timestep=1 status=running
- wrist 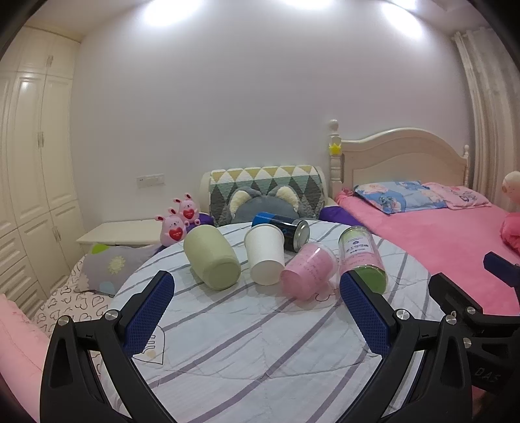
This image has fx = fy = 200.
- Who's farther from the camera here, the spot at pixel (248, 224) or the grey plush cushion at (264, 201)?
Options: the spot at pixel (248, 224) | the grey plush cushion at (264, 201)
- the grey plush cushion at (264, 201)
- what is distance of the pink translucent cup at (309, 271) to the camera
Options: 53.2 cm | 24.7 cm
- 24.7 cm
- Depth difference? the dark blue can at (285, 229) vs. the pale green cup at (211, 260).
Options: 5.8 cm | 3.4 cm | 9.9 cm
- 9.9 cm
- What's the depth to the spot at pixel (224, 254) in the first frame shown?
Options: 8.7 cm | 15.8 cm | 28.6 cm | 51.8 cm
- 28.6 cm
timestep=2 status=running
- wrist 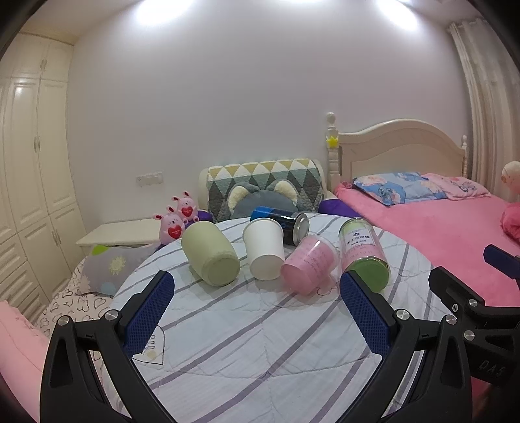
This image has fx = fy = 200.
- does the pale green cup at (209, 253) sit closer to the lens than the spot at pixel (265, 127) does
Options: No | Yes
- Yes
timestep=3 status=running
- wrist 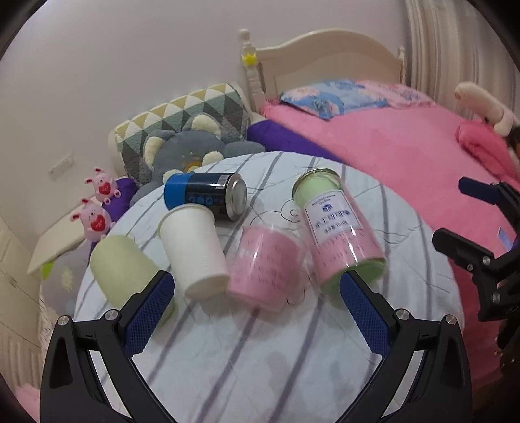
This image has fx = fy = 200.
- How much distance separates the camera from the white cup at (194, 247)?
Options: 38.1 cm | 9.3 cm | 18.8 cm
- 18.8 cm
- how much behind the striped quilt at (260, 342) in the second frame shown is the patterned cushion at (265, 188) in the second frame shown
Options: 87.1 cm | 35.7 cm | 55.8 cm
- 87.1 cm
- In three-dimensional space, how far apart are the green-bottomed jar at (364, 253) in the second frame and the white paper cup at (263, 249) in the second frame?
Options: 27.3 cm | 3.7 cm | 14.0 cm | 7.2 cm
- 14.0 cm
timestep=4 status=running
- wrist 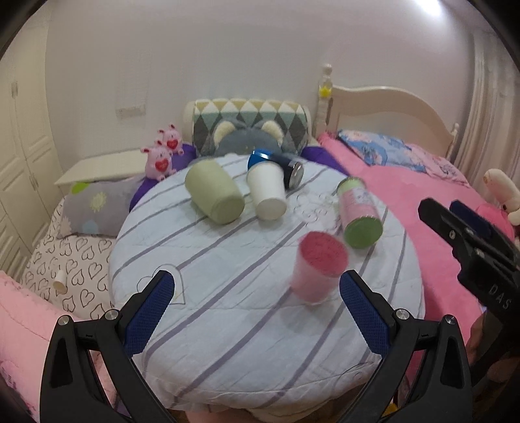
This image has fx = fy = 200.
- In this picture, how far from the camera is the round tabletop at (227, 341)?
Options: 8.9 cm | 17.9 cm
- 17.9 cm
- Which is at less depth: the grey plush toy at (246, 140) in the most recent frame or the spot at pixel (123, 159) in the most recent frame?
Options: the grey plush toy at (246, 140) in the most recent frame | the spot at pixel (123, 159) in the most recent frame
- the grey plush toy at (246, 140) in the most recent frame
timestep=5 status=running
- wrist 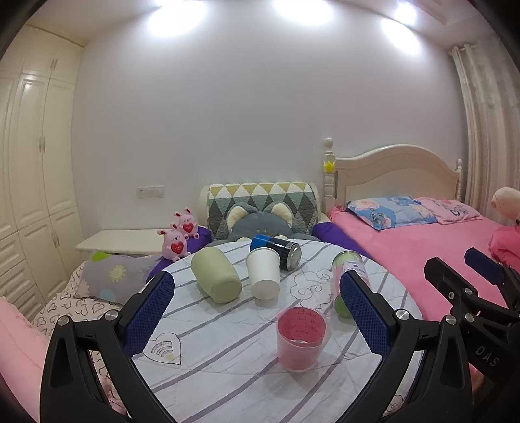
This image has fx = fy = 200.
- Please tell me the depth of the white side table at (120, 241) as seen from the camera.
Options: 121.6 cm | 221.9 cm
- 121.6 cm
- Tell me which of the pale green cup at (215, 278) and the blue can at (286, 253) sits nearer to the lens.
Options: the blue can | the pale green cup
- the pale green cup
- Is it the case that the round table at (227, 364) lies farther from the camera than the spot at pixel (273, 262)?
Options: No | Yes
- No
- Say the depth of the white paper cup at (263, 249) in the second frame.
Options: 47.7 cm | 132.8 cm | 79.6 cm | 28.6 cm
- 28.6 cm
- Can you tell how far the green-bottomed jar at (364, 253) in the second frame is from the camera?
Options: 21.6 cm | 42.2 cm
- 21.6 cm
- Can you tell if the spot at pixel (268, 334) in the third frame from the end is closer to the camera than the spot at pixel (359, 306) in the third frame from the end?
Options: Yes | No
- No
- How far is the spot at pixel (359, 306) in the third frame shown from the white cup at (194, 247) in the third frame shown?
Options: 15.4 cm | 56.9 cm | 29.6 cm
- 15.4 cm
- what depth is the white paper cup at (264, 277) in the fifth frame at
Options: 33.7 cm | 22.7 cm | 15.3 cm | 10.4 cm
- 33.7 cm
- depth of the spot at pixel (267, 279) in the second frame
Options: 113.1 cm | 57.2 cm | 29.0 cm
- 29.0 cm
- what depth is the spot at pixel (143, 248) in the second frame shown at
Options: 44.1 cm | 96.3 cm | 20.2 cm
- 96.3 cm
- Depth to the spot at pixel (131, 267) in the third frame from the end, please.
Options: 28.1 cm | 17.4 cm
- 17.4 cm
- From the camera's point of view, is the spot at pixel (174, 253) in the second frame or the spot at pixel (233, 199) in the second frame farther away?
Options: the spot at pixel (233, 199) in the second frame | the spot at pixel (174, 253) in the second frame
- the spot at pixel (233, 199) in the second frame
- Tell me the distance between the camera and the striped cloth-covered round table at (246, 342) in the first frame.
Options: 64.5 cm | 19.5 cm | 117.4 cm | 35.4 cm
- 19.5 cm
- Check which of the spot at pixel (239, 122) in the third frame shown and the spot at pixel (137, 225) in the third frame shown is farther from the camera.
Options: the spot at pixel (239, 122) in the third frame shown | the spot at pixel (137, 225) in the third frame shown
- the spot at pixel (239, 122) in the third frame shown
